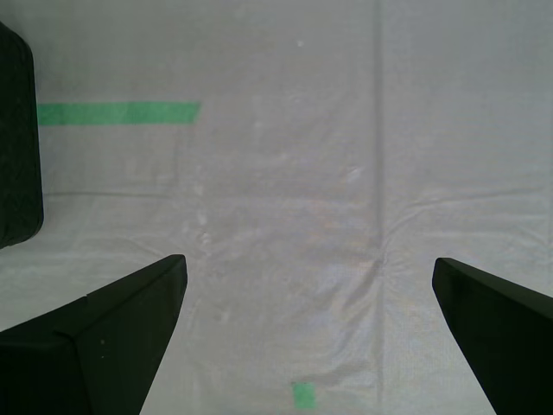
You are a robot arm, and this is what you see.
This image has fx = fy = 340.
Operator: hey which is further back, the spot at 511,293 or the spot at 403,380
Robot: I'd go with the spot at 403,380.
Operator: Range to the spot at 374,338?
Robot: It's roughly 0.32 meters from the lens.
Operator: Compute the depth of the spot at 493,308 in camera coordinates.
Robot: Looks like 0.08 meters.
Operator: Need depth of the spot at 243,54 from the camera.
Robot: About 0.29 meters from the camera.
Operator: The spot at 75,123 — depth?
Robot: Close to 0.29 meters.
